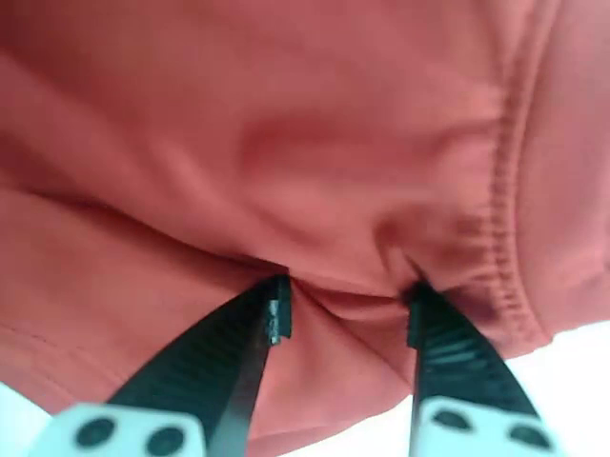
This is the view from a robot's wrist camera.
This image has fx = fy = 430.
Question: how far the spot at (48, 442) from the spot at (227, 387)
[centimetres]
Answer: About 3.1 cm apart.

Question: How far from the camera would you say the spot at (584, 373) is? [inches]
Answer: Approximately 5.1 in.

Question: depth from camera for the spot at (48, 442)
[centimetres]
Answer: Depth: 6.9 cm.

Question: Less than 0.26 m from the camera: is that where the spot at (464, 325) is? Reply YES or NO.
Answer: YES

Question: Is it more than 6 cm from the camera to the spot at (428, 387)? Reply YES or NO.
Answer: YES

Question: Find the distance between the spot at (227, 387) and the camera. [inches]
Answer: The spot at (227, 387) sits about 3.4 in away.

